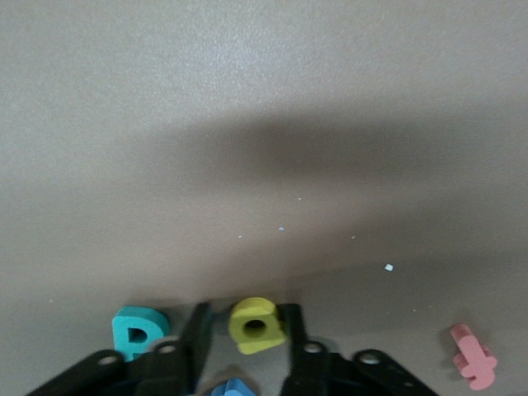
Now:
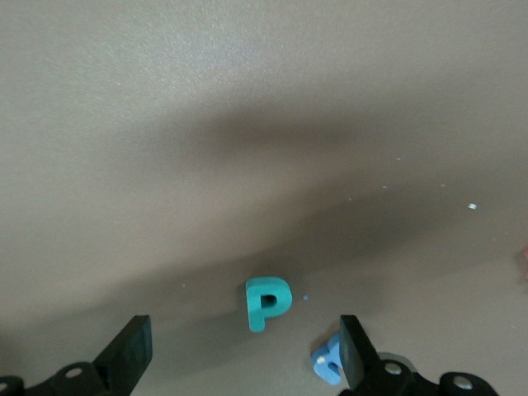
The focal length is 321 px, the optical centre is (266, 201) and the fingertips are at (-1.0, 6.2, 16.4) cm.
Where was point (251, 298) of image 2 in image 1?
[117, 328]
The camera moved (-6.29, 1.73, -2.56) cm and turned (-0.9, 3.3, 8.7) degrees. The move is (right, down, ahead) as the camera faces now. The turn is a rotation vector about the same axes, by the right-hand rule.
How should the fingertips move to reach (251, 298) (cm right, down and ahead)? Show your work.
In image 1: (117, 328)
Lens distortion: small
Corrected for the turn = (117, 328) rotated by (0.9, -3.3, -8.7) degrees = (116, 348)
Parallax in x = 116 - 251 = -135 px
Pixels from centre = 116 - 266 = -150 px
Depth = (focal length · move right - pixels from centre · move ahead) / parallax = (321 · (-6.29) - (-150) · (-2.56)) / (-135) = (-2019.09 - 384) / (-135) = -2403.09 / (-135) = 17.8 cm
Right of the camera = (x - centre x) · depth / focal length = (251 - 266) · 17.8 / 321 = -0.8 cm
Down from the camera = (y - centre y) · depth / focal length = (298 - 201) · 17.8 / 321 = 5.4 cm
Offset = (right, down, depth) - fingertips = (-0.8, 5.4, 17.8) - (-1.0, 6.2, 16.4) = (0.2, -0.8, 1.4) cm
If I closed now, would that point be between the fingertips? maybe
